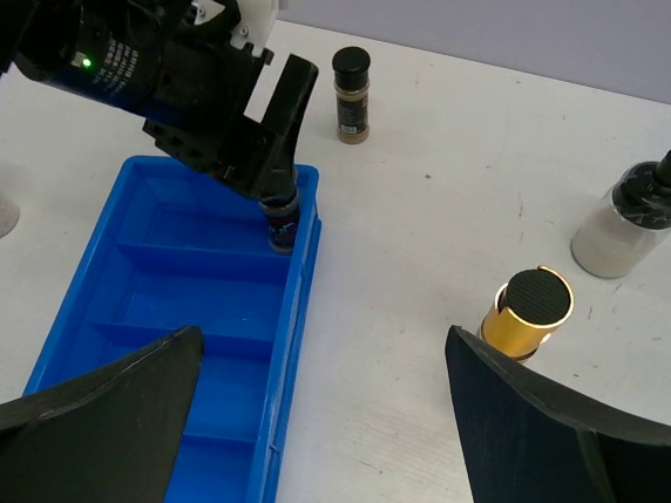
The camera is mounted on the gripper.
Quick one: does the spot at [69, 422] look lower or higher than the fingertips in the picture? lower
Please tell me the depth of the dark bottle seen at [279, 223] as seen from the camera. ~447 mm
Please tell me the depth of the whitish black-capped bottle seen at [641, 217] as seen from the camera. ~389 mm
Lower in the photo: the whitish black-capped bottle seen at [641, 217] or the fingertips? the fingertips
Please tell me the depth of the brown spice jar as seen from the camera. ~510 mm
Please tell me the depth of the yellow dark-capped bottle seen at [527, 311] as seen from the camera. ~273 mm
